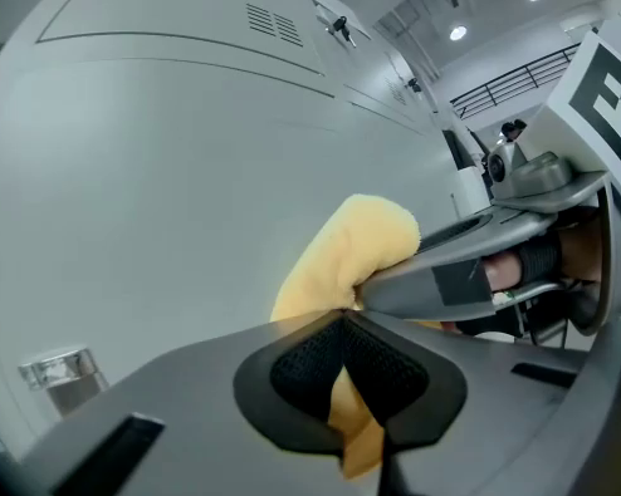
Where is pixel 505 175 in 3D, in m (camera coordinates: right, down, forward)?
(0.122, -0.042, 0.076)

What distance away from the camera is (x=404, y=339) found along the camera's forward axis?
0.226 feet

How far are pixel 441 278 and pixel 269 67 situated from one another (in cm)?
19.6

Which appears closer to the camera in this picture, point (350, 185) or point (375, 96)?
point (350, 185)

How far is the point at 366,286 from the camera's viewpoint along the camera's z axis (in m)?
0.10

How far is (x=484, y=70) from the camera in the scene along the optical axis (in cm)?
275.2

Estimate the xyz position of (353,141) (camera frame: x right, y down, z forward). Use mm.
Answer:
(42, -108, 169)

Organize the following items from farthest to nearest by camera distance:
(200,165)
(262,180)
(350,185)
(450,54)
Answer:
(450,54) > (350,185) > (262,180) > (200,165)

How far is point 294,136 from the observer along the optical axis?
12.6 centimetres

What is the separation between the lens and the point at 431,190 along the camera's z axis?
0.28m

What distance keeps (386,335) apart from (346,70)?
0.30 meters

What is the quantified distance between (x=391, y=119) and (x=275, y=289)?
0.30 meters

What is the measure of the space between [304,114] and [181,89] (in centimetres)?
9.3

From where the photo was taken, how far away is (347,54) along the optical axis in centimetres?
20.2

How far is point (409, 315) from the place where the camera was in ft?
0.28

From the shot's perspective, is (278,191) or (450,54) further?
(450,54)

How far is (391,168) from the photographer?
0.21m

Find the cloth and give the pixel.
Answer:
(350, 256)
